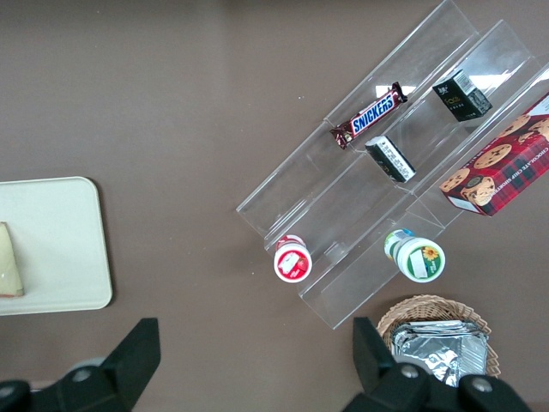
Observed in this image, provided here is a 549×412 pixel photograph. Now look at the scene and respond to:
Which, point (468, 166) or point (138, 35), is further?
point (138, 35)

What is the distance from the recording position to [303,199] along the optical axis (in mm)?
626

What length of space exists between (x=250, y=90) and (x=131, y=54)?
0.703 ft

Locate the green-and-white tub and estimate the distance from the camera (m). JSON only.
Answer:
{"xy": [415, 258], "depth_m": 0.383}

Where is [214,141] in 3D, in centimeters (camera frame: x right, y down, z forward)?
(-11.9, -11.3, 61.6)

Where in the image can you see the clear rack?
(343,278)

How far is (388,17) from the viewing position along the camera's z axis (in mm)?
587

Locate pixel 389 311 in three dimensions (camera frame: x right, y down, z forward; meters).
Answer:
(0.204, 0.200, 0.633)

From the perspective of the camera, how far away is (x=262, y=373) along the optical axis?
67.3 centimetres

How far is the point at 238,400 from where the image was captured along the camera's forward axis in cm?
67.9

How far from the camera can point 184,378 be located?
675mm

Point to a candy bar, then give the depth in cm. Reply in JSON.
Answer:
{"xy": [370, 117], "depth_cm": 52.4}

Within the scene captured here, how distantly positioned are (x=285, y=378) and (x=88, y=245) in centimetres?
45.8

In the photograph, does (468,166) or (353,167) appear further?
(353,167)

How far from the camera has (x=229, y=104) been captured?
608 mm

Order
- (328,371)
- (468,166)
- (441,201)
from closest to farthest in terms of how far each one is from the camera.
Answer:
(468,166), (441,201), (328,371)

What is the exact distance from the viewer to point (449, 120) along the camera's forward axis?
0.60m

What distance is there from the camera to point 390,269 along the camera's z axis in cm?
57.7

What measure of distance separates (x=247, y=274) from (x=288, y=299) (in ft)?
0.31

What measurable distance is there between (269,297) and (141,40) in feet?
1.69
